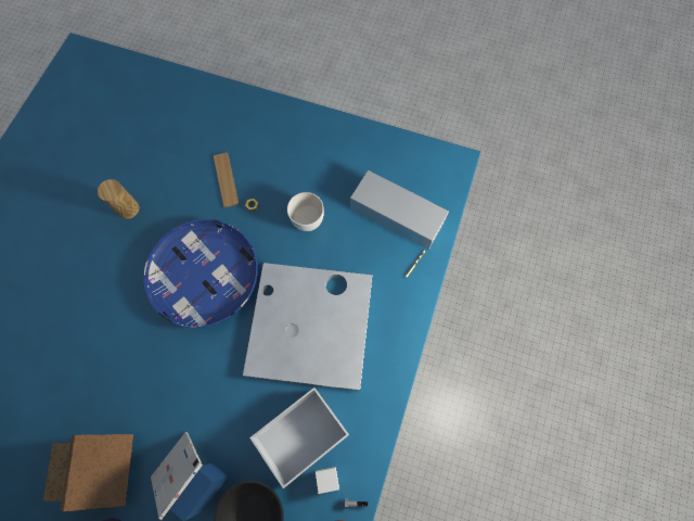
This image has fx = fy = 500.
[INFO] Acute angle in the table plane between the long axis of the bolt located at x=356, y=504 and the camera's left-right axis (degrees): 1
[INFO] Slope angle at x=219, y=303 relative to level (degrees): 2
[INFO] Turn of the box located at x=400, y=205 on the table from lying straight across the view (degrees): 30
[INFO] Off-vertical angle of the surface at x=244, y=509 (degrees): 89
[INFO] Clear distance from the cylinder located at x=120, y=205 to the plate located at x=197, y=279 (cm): 7.6
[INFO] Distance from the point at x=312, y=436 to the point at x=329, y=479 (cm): 6.6
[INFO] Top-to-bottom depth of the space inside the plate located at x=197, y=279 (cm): 1.8
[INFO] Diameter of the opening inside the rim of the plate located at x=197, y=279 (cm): 17.7
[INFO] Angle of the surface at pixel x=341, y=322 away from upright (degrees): 90
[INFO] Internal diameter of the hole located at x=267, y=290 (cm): 1.8
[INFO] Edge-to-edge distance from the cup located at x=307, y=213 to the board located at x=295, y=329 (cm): 6.1
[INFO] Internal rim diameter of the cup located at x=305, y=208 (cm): 5.6
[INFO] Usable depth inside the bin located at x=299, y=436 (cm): 4.2
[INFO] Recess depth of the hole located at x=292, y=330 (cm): 0.4
